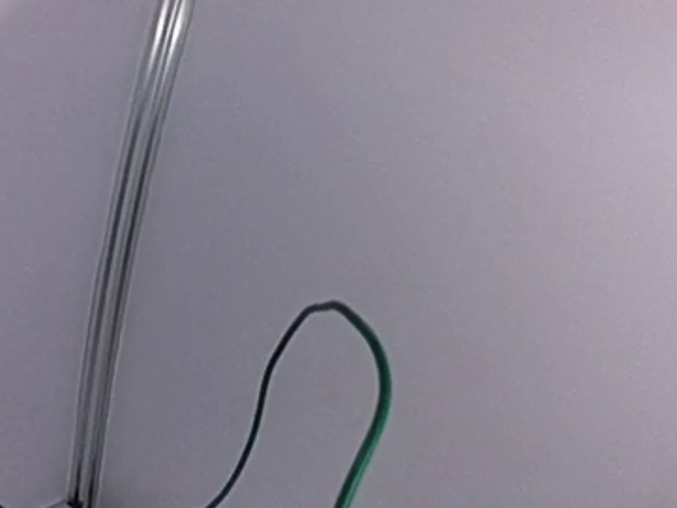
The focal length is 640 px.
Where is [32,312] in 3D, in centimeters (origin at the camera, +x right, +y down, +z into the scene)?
(-34.6, 6.6, 66.7)

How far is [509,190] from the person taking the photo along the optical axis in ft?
1.85

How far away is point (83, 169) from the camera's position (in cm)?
67.8

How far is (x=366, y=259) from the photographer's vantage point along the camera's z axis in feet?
2.06

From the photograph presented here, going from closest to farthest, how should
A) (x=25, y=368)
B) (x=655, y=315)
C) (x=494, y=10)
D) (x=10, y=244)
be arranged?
(x=655, y=315) → (x=494, y=10) → (x=10, y=244) → (x=25, y=368)

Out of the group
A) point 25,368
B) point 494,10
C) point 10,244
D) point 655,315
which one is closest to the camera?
point 655,315

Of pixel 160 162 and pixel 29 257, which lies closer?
pixel 29 257

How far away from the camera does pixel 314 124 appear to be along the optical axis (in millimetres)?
642

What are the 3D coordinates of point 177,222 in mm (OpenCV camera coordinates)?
(-186, -37, 723)

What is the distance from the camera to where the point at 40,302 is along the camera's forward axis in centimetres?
67.6

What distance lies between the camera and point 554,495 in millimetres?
557

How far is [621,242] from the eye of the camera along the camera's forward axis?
0.52 m

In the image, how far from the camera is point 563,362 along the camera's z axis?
550 mm

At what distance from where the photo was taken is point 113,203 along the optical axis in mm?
734

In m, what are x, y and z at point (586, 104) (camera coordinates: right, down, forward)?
(0.219, -0.132, 0.528)

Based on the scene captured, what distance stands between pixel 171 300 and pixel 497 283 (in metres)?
0.38

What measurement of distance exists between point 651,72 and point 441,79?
0.20 m

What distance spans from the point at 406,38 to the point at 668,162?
0.27 meters

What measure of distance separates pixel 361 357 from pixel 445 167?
204mm

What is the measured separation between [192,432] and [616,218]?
52.9 centimetres

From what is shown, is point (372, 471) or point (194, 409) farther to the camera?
point (194, 409)

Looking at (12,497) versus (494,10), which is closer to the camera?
(494,10)

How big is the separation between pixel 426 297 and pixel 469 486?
0.19 m
